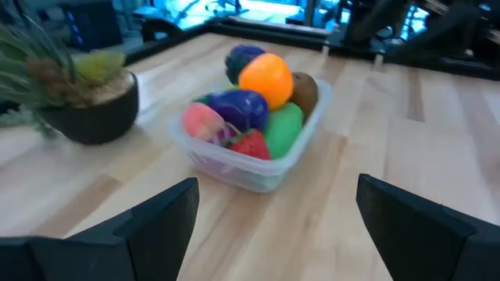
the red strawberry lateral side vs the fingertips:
left
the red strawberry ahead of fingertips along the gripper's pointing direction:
91 millimetres
